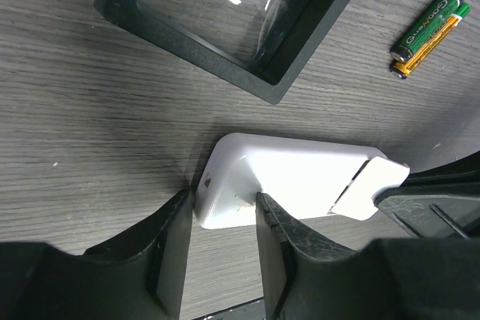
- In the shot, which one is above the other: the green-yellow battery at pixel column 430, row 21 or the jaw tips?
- The green-yellow battery at pixel column 430, row 21.
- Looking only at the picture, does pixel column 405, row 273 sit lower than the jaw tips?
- Yes.
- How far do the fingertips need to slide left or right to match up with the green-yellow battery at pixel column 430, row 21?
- 10.4cm to the right.
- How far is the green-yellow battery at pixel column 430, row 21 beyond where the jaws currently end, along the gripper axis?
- 6.1cm.
